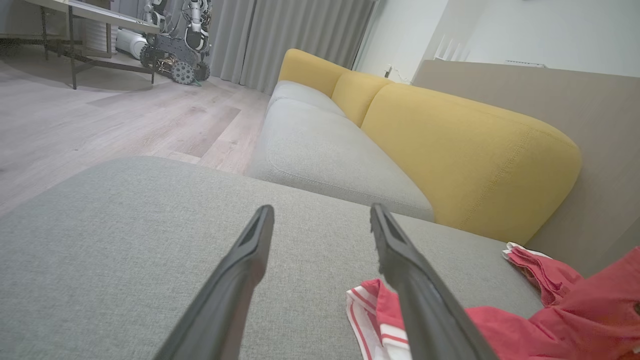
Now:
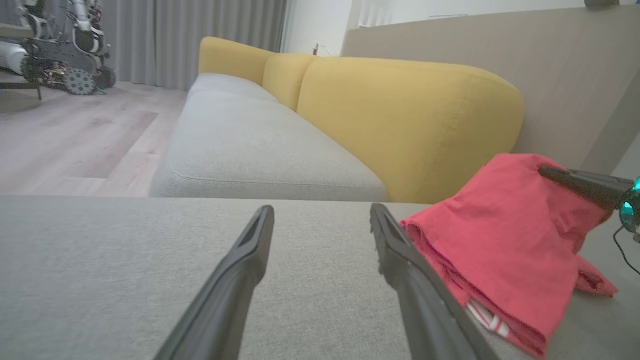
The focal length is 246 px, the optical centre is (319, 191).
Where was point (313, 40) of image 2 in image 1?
[387, 63]
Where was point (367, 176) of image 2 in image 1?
[418, 198]
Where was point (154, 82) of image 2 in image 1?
[238, 81]
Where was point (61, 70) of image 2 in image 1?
[170, 60]
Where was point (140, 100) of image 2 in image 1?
[227, 95]
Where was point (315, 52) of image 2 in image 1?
[387, 74]
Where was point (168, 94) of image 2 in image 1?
[249, 94]
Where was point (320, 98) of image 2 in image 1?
[386, 121]
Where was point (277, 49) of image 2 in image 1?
[350, 65]
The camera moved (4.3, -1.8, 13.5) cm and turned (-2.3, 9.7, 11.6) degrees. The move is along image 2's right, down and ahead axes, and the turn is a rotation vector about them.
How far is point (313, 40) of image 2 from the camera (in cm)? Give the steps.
Match in image 1: (387, 63)
Lens distortion: small
With the camera's turn undone = (387, 63) rotated by (2.3, -9.7, -11.6) degrees = (317, 46)
Shift in y = 46 − 40 = 6 px, too small to triangulate
Estimated depth ≈ 217.2 cm
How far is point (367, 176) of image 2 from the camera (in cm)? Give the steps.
Match in image 1: (418, 198)
Lens distortion: small
With the camera's turn undone = (418, 198) rotated by (2.3, -9.7, -11.6) degrees = (371, 173)
Shift in x = 371 − 367 = 4 px, too small to triangulate
Estimated depth ≈ 67.6 cm
